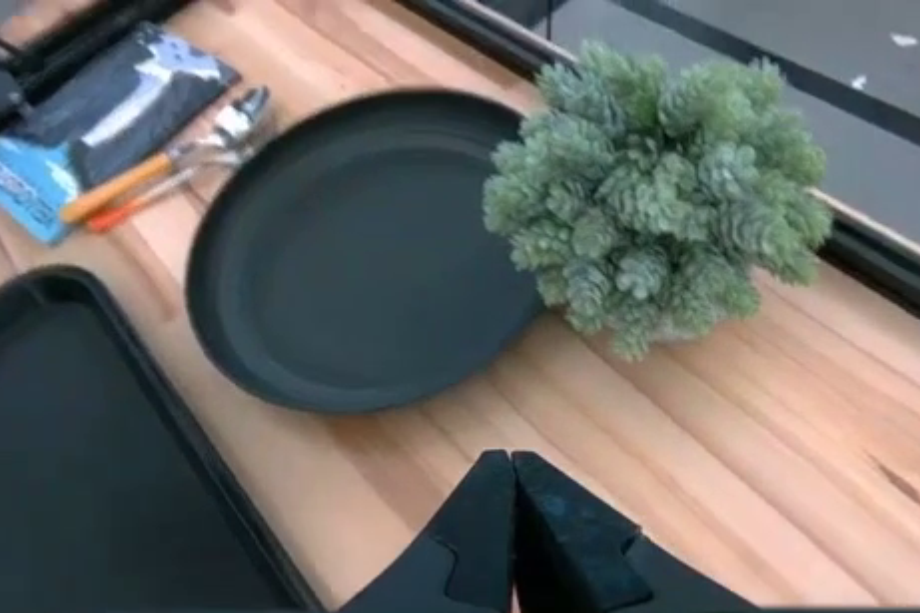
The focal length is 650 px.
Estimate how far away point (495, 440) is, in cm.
36.0
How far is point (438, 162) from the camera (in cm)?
46.1
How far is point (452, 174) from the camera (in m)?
0.455
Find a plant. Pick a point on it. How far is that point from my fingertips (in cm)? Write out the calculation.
Where the fingertips would meet: at (516, 475), depth: about 10.9 cm
Plant: at (647, 188), depth: about 26.0 cm
Ahead = object depth - fingertip depth = 26.0 - 10.9 = 15.1 cm
Right of the fingertips: about 6.8 cm
Down from the fingertips: about -9.0 cm
Straight-line distance = sqrt(ahead^2 + right^2 + down^2) = sqrt(15.1^2 + 6.8^2 + (-9.0)^2) = 18.8 cm
